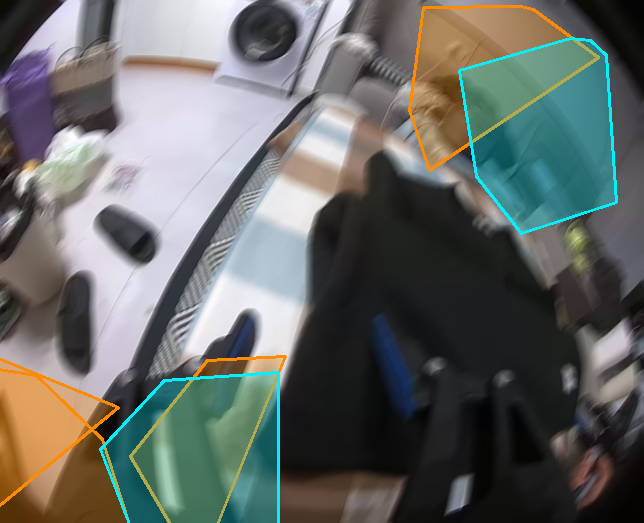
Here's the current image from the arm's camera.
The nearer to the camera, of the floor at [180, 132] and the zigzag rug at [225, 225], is the zigzag rug.
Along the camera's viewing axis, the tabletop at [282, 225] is 245 millimeters out.
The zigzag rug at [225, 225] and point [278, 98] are 1435 millimeters apart.
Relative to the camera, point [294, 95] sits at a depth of 1810 millimeters.
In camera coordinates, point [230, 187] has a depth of 990 millimeters.
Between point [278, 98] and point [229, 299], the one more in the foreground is point [229, 299].
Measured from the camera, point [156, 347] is 543 millimeters away.
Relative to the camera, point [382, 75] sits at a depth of 1440 millimeters.
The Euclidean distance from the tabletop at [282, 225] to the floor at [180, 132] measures 1293 millimeters.
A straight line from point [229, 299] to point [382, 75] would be 1935 millimeters long.
